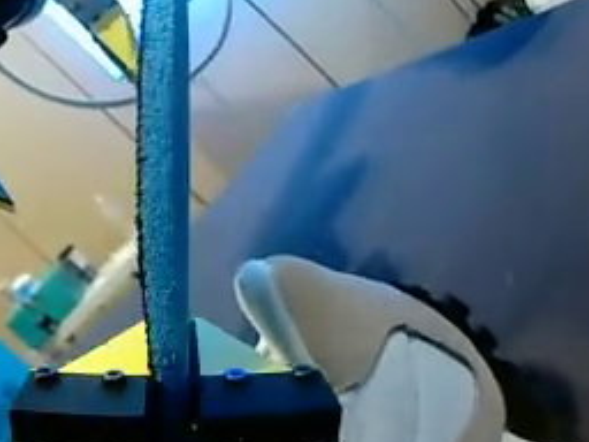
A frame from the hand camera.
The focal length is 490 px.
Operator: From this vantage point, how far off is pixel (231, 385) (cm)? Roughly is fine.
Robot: 9
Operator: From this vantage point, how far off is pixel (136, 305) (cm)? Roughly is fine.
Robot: 77
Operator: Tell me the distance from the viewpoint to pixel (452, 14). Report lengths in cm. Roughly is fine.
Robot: 221
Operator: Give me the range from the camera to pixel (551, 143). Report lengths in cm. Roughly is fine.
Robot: 26
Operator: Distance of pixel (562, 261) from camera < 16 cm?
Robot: Nope
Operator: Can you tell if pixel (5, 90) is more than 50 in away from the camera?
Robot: Yep
